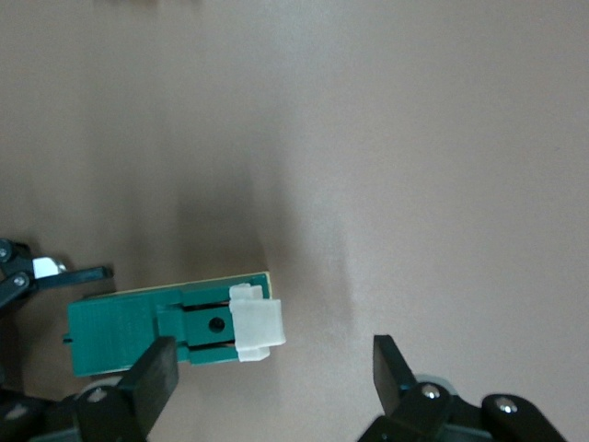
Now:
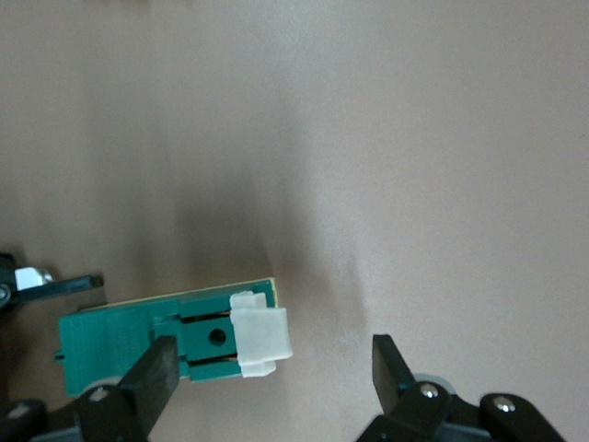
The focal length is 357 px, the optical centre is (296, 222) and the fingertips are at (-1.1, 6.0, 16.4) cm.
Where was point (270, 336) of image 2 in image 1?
[265, 324]
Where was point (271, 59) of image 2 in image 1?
[272, 66]
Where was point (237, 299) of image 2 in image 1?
[236, 291]
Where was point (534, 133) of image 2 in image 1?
[514, 145]
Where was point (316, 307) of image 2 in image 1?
[307, 299]
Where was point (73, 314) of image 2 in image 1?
[82, 300]
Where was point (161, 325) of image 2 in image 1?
[164, 313]
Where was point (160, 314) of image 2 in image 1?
[163, 302]
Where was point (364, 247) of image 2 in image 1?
[354, 245]
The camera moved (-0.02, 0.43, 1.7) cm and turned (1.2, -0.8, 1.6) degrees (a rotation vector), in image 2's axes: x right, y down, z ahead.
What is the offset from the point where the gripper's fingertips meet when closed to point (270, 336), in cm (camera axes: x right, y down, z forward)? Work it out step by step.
Match in image 1: (265, 324)
Lens distortion: small
With the camera's turn undone = (265, 324) rotated by (-1.2, 0.8, -1.6) degrees = (273, 333)
Parallax in x = 273 - 270 = 3 px, too small to triangulate
Estimated depth ~ 16.6 cm
Right of the camera = (x - centre x) * depth / focal length = (270 - 296) * 16.6 / 357 = -1.2 cm
Down from the camera = (y - centre y) * depth / focal length = (336 - 222) * 16.6 / 357 = 5.3 cm
From the fingertips = (right, down, depth) - fingertips = (-1.2, 5.3, 16.6) - (-1.1, 6.0, 16.4) = (-0.1, -0.7, 0.2) cm
Would closing now pinch that exact spot? yes
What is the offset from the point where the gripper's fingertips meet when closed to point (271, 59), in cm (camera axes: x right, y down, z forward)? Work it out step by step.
Match in image 1: (272, 66)
Lens distortion: small
With the camera's turn undone = (272, 66) rotated by (-1.2, 0.8, -1.6) degrees = (273, 76)
Parallax in y = 76 - 59 = 17 px
Pixels from centre = 76 - 222 = -146 px
Depth = (focal length * move down - pixels from centre * move ahead) / parallax = (357 * 0.43 - (-146) * 1.7) / 17 = (153.51 - (-248.2)) / 17 = 401.71 / 17 = 23.6 cm
Right of the camera = (x - centre x) * depth / focal length = (271 - 296) * 23.6 / 357 = -1.7 cm
Down from the camera = (y - centre y) * depth / focal length = (59 - 222) * 23.6 / 357 = -10.8 cm
From the fingertips = (right, down, depth) - fingertips = (-1.7, -10.8, 23.6) - (-1.1, 6.0, 16.4) = (-0.6, -16.8, 7.2) cm
Would closing now pinch that exact spot? no
